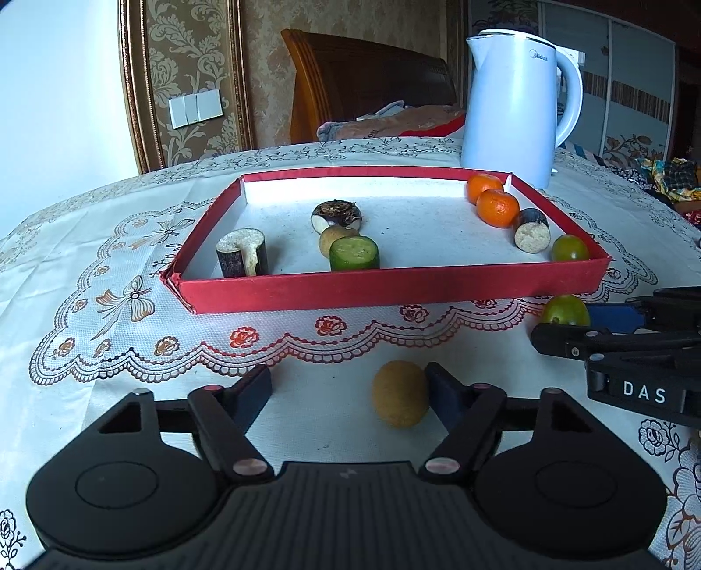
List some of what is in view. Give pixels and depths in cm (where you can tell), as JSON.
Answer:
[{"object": "wooden chair", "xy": [363, 83], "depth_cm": 127.2}, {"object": "red tray", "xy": [306, 291], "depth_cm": 19.3}, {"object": "white electric kettle", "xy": [512, 105], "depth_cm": 35.3}, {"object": "green tomato", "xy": [568, 248], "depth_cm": 21.7}, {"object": "brown longan", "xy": [400, 393], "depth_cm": 13.3}, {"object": "water chestnut", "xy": [337, 215]}]

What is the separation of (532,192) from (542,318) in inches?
7.70

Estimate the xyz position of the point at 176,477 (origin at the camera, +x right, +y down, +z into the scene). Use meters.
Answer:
(-0.034, 0.037, 0.051)

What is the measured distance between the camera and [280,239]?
0.921 feet

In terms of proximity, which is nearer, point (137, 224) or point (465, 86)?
point (137, 224)

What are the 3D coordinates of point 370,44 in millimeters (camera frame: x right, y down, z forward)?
(118, -1243, 1305)

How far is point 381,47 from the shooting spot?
1380mm

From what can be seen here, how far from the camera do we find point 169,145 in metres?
0.756

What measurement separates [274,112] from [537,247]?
1133 millimetres

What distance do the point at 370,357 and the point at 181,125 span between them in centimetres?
90.9

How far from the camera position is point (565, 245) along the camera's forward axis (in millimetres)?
220

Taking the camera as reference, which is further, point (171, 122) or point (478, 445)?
point (171, 122)

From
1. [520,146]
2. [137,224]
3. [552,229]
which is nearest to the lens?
[552,229]

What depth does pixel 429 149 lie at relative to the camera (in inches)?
21.60

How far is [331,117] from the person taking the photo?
1142 mm

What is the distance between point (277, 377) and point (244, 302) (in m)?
0.056

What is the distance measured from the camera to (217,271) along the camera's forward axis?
0.244 meters

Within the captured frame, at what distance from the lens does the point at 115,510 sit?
1.50 inches
